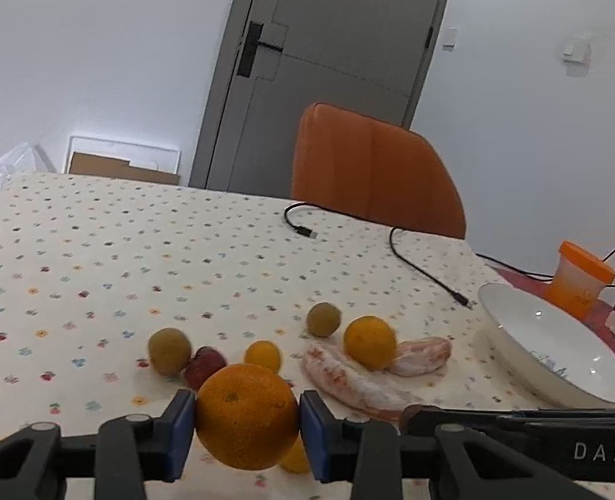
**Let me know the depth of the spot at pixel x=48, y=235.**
33 centimetres

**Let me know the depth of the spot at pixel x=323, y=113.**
72 centimetres

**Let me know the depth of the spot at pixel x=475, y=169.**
147 centimetres

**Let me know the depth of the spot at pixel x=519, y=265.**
122 centimetres

